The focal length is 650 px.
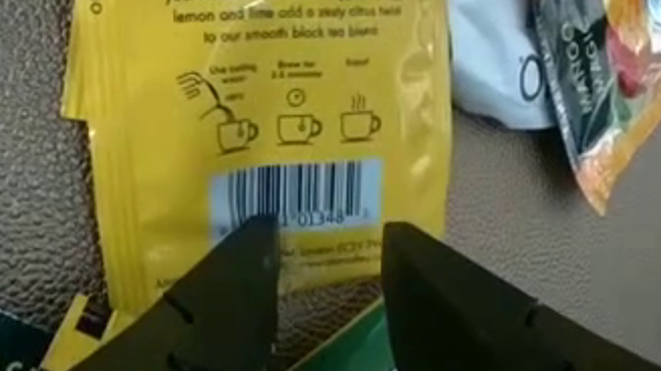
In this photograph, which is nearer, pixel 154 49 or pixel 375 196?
pixel 154 49

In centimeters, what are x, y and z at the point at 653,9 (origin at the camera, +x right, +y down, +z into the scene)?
(7.9, -4.4, 16.4)

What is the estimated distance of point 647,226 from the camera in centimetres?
17.6

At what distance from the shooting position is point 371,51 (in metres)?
0.100

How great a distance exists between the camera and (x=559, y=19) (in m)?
0.138

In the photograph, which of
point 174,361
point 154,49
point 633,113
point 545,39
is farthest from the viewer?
point 633,113

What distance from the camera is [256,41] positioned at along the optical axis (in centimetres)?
8.9

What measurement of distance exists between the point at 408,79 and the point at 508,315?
0.043 meters

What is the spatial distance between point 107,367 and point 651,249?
156mm

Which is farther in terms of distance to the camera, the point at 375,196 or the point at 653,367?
the point at 375,196

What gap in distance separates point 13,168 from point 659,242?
0.529 ft

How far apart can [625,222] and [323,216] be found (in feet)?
0.337

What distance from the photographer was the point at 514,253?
0.145 meters

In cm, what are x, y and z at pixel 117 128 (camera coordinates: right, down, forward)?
(-2.8, -0.8, 8.4)

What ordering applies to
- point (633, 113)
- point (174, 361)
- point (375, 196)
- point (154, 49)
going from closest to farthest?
point (174, 361) < point (154, 49) < point (375, 196) < point (633, 113)

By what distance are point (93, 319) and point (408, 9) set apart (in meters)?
0.065

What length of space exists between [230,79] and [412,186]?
0.036 metres

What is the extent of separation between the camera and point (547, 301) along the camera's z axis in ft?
0.496

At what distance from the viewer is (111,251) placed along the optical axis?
0.086 m

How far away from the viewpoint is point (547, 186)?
0.152 metres

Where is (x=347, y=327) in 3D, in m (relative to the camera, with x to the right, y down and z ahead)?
(0.002, 0.022, 0.104)

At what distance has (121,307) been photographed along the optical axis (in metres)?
0.087
